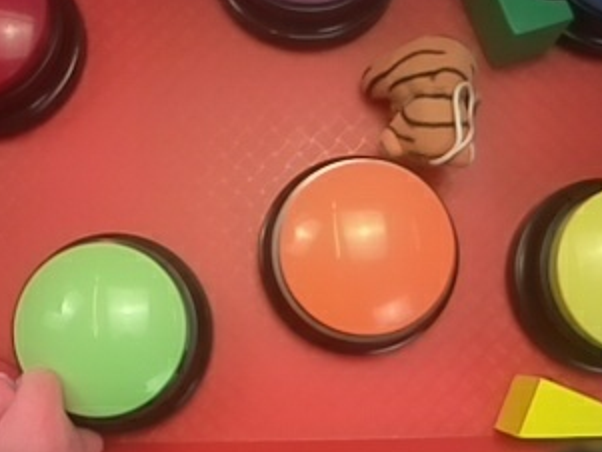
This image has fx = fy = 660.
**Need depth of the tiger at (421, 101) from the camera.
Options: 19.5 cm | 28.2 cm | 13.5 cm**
28.2 cm

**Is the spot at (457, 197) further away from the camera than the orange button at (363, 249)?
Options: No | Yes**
Yes

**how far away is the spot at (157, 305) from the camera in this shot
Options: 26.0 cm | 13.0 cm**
26.0 cm

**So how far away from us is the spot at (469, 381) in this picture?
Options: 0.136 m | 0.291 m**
0.291 m

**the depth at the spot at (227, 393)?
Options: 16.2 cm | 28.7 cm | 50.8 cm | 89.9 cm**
28.7 cm

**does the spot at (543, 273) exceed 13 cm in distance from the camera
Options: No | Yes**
Yes

